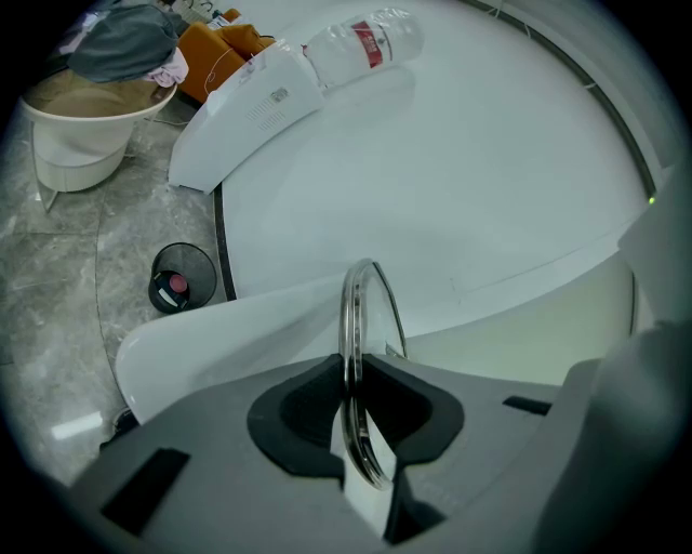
Input: depth of the surface at (x=284, y=280)
a: 95 centimetres b: 63 centimetres
Output: b
Input: Depth of the surface at (x=461, y=307) from the viewer?
a: 27 centimetres b: 17 centimetres c: 44 centimetres
Output: c
Input: Camera-to-surface at (x=464, y=302) range?
a: 88 centimetres b: 361 centimetres c: 43 centimetres d: 178 centimetres
Output: c
Input: Checking: how far is the surface at (x=456, y=224) from my camera right now?
a: 17 centimetres b: 27 centimetres c: 43 centimetres
Output: c
